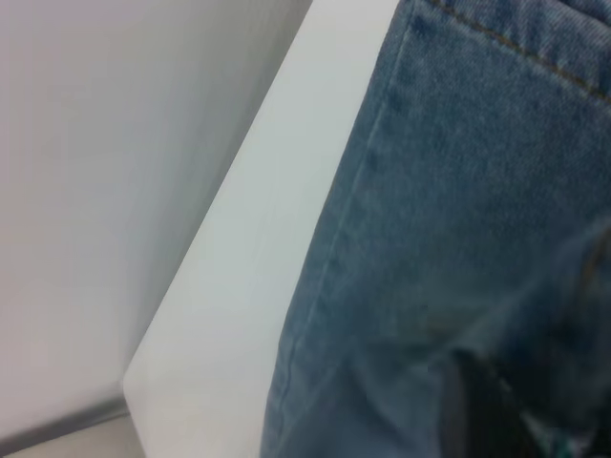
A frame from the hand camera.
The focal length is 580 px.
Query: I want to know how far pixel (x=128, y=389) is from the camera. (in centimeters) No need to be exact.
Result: Approx. 84 cm.
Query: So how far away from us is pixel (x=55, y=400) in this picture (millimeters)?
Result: Approx. 833 mm.
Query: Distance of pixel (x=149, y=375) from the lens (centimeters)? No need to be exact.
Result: Approx. 70 cm.
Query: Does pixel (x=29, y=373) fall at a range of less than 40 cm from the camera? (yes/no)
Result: No.
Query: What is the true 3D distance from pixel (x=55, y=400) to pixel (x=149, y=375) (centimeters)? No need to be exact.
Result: Approx. 22 cm.
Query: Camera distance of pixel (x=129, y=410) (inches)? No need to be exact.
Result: Approx. 37 in.
